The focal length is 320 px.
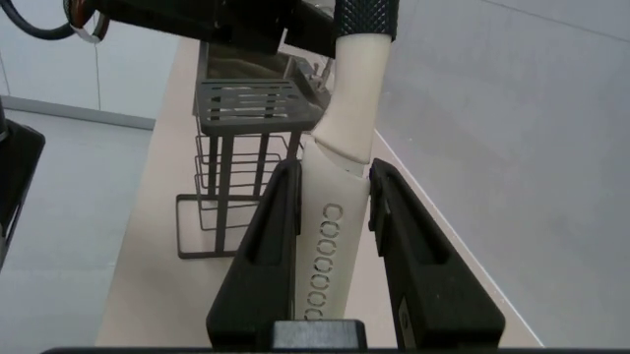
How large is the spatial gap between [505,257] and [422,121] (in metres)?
0.407

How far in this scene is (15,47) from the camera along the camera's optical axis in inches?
55.68

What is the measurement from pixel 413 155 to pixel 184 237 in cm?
54.4

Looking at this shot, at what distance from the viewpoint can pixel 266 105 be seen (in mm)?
330

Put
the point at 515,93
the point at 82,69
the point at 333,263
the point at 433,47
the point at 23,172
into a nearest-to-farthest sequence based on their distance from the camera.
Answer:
the point at 333,263, the point at 23,172, the point at 515,93, the point at 433,47, the point at 82,69

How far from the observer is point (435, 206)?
620 mm

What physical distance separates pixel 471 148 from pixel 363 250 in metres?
0.358

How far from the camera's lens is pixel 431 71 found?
0.800 metres

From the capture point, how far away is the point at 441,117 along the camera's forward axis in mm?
761

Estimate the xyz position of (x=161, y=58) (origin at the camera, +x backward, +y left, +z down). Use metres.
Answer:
(-1.560, 0.745, -0.590)

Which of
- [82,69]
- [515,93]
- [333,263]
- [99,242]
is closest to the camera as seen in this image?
[333,263]

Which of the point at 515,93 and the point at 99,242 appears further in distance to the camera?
the point at 99,242

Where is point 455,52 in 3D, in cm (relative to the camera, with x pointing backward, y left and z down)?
(-72.3, -32.3, -28.7)

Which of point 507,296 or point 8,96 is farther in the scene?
point 8,96

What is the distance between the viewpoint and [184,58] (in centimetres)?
89.2

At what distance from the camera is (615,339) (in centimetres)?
42.0

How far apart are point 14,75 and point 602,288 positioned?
217.7 cm

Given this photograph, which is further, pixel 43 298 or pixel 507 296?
pixel 43 298

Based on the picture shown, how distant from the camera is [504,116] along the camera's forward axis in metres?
0.593

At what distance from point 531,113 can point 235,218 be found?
1.709 ft

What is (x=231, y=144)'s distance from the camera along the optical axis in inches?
12.68

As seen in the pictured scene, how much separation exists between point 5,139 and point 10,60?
1.449 m

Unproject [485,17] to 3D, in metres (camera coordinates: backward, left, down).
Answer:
(-0.642, -0.350, -0.328)
